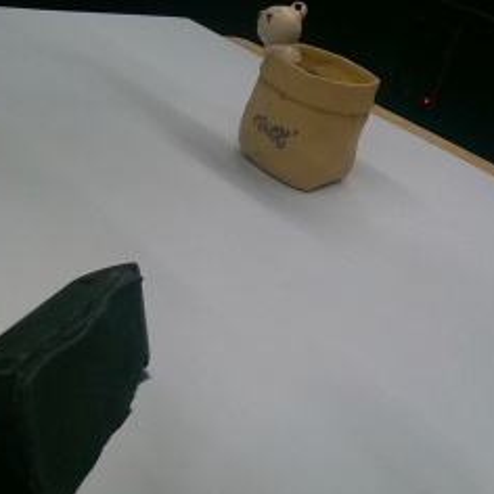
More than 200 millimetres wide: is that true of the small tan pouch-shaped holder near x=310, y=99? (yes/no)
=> No
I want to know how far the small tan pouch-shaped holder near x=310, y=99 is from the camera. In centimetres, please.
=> Around 27.4 centimetres
